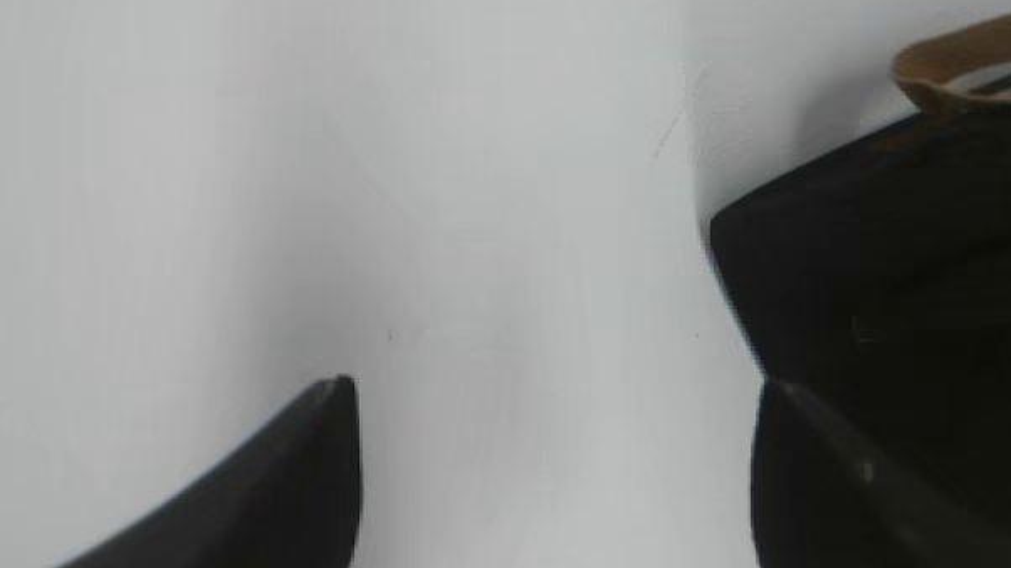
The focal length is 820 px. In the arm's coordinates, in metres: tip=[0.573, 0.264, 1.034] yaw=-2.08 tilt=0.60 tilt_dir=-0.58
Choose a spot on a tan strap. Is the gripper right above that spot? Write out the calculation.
Tan strap: pixel (983, 56)
Where the gripper would land: (518, 421)
Offset right in the picture ≈ 0.211 m
Offset up in the picture ≈ 0.164 m
Picture right, in the arm's axes = (cos(yaw), sin(yaw)) = (cos(-2.08), sin(-2.08)) = (-0.487, -0.873)
Picture up, in the arm's axes = (-sin(yaw), cos(yaw)) = (0.873, -0.487)
Move = offset right × picture right + offset up × picture up = 0.211 × (-0.487, -0.873) + 0.164 × (0.873, -0.487) = (0.040, -0.264) m
New position = tip + move = (0.573, 0.264) + (0.040, -0.264) = (0.613, 0.000) m
Length of the move = √(0.040² + (-0.264)²) = 0.267 m
Lined up (within 0.02 m)? 0.267 ≥ 0.02, so no
